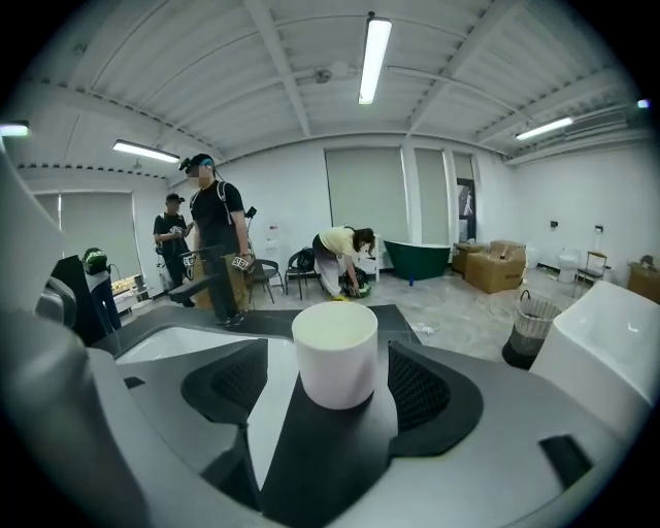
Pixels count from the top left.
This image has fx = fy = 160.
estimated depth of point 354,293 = 7 ft
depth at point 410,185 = 9 ft
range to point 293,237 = 10 ft
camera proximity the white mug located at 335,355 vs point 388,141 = the white mug located at 335,355
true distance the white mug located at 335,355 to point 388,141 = 12 ft
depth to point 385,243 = 8 ft
